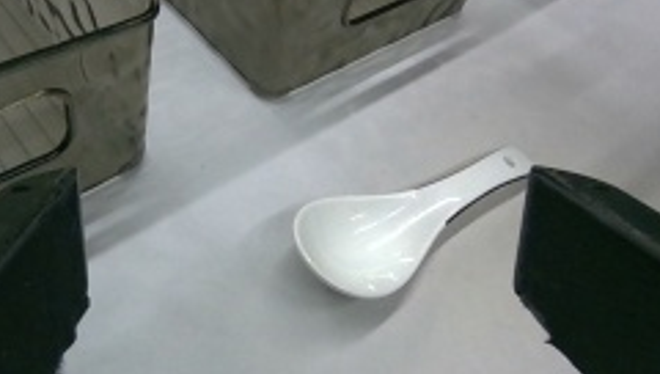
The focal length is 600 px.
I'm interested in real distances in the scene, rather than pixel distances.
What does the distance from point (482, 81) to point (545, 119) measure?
0.118 feet

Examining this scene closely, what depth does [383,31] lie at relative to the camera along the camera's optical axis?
0.966ft

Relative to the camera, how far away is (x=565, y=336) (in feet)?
0.31

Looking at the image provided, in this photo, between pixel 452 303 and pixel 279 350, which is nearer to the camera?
pixel 279 350

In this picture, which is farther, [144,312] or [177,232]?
[177,232]

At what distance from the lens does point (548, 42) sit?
0.35 meters

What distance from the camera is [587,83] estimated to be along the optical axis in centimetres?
33.7

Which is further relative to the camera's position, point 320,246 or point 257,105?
point 257,105

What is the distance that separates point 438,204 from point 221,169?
0.294ft

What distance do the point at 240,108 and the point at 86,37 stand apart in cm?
10.7

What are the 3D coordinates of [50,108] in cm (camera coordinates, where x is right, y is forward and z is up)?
(-11.4, 23.0, 3.2)

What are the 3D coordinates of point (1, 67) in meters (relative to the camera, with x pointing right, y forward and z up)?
(-0.086, 0.145, 0.031)

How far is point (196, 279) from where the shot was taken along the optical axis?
0.21 m

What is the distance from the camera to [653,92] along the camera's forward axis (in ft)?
1.14

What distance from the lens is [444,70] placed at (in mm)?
314

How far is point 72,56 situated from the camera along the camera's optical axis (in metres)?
0.16

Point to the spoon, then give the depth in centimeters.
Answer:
[389, 229], 24.1 centimeters

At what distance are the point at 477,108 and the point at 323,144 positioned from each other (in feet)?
0.28
